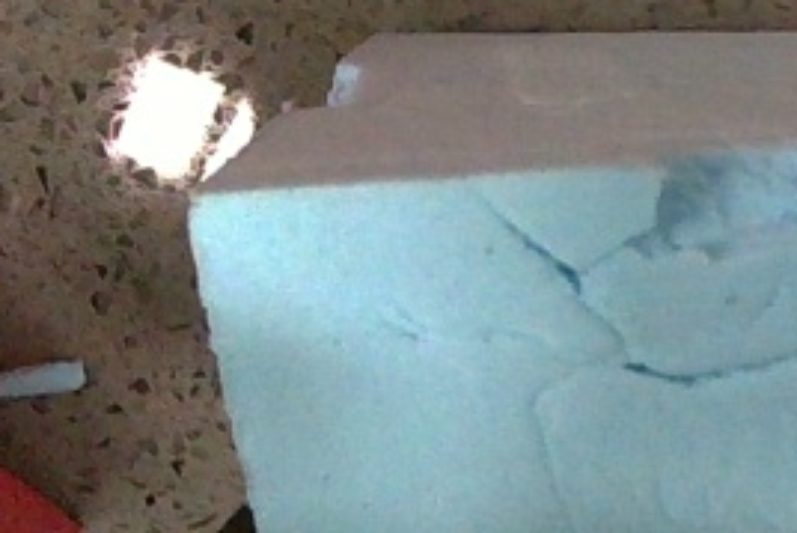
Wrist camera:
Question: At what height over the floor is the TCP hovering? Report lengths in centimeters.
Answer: ~3.6cm

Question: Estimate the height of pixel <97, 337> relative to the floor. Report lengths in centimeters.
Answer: ~0.0cm

